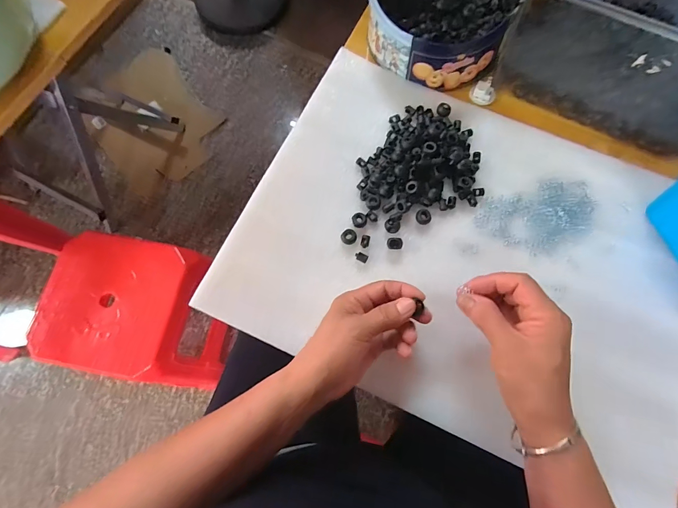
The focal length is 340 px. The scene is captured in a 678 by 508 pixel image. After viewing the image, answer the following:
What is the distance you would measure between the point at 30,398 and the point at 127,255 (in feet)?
1.78

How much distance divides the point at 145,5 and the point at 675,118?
159.6 cm

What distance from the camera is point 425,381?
1.174 ft

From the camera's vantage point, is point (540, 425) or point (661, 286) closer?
point (540, 425)

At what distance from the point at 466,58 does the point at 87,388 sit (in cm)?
105.7

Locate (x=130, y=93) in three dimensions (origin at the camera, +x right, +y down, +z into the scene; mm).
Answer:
(-664, -512, 1122)

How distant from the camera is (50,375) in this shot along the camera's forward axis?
87.1cm

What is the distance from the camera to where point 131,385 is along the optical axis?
85.4 cm

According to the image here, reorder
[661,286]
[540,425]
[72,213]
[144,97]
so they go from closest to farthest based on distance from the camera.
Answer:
[540,425] → [661,286] → [72,213] → [144,97]

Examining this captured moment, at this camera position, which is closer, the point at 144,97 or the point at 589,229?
the point at 589,229

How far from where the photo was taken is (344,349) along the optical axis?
0.945 ft

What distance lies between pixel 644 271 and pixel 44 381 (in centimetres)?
121.2

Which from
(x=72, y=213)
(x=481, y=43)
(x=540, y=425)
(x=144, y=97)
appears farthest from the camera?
(x=144, y=97)

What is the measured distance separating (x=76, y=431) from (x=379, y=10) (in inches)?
42.14

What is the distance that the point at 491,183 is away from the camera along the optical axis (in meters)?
0.41

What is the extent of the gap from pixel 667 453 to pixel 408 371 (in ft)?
0.87

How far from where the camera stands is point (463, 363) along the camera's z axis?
1.159 ft

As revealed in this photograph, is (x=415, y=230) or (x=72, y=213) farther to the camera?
(x=72, y=213)

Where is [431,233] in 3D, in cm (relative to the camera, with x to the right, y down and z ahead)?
(10.9, -2.4, 39.3)

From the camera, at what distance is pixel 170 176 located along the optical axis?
102.4 cm

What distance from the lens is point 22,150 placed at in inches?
39.76

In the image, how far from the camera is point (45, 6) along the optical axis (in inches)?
20.28

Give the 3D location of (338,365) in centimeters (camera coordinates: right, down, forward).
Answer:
(0.0, 9.5, 29.0)
